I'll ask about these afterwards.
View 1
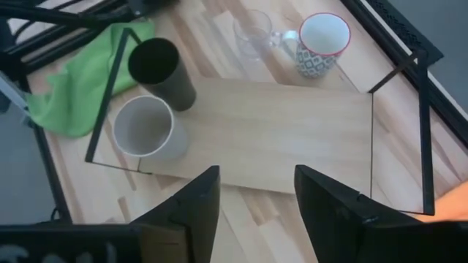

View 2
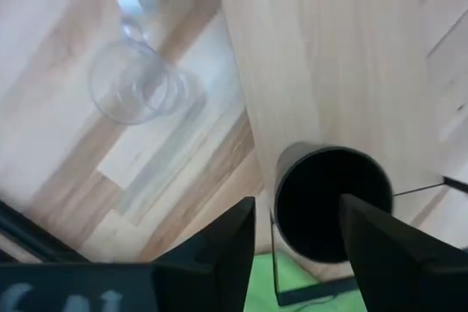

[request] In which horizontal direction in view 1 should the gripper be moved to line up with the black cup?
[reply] Left.
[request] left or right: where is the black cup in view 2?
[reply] Right.
